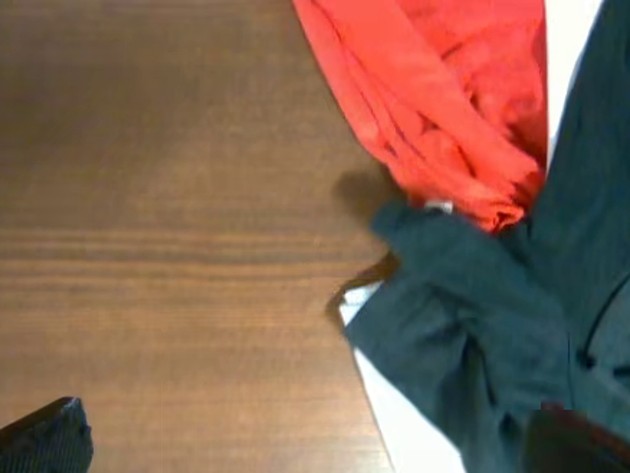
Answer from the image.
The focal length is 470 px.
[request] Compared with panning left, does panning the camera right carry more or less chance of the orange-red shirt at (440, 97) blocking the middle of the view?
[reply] More
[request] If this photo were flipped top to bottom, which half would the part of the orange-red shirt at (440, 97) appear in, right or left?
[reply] Right
